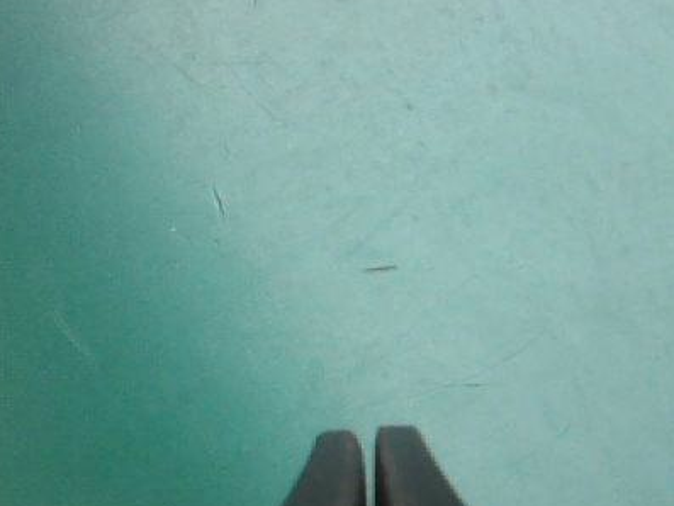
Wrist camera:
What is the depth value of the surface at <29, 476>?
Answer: About 21.9 centimeters.
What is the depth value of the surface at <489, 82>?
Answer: About 25.3 centimeters.
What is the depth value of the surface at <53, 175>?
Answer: About 24.8 centimeters.
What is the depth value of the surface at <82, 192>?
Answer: About 24.6 centimeters.
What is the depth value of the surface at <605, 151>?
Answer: About 24.3 centimeters.
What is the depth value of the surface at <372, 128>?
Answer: About 24.9 centimeters.
